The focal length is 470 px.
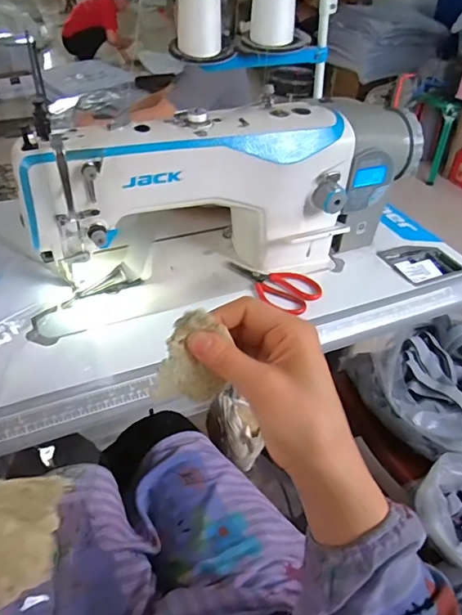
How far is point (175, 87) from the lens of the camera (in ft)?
5.82

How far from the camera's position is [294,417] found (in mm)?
296

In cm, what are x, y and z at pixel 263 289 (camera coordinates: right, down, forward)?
(5.0, -2.8, 71.4)

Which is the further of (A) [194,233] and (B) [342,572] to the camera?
(A) [194,233]

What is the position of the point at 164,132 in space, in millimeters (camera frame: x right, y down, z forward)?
(-82, -217, 580)

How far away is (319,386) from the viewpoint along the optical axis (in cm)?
30.5

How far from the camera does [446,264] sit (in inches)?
31.27

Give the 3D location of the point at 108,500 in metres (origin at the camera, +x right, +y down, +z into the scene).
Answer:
(-0.156, 0.245, 0.599)

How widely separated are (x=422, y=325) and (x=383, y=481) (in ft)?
1.03

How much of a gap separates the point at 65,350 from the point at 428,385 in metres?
0.62

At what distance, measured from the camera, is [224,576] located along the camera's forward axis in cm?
52.8

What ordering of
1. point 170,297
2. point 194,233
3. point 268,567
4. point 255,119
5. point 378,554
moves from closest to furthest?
point 378,554, point 268,567, point 255,119, point 170,297, point 194,233

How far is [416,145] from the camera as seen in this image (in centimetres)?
72.2

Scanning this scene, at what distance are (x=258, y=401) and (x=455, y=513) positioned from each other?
684 mm

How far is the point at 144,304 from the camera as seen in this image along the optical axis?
2.265 ft

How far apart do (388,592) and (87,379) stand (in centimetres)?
38.3

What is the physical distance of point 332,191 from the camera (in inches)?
26.19

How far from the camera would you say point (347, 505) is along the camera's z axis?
11.78 inches

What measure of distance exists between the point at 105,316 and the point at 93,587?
33.0 centimetres

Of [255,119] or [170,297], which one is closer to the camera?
[255,119]

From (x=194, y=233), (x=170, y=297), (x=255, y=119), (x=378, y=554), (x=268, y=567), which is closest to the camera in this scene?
(x=378, y=554)

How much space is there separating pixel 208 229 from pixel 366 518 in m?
0.60

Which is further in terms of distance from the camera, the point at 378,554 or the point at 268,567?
the point at 268,567
